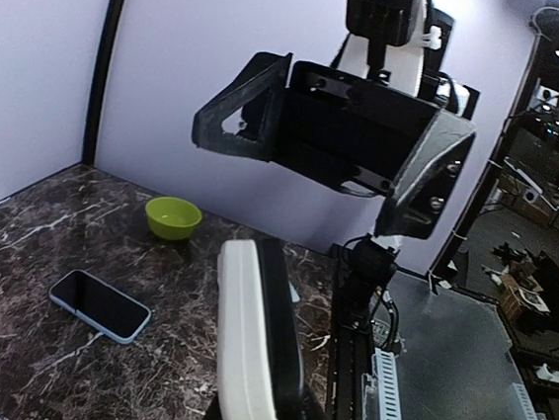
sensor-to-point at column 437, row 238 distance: 32.1 inches
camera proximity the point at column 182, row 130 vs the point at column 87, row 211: the point at column 87, row 211
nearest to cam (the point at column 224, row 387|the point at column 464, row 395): the point at column 224, row 387
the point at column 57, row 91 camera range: 25.4 inches
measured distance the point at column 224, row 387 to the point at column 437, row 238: 33.9 inches
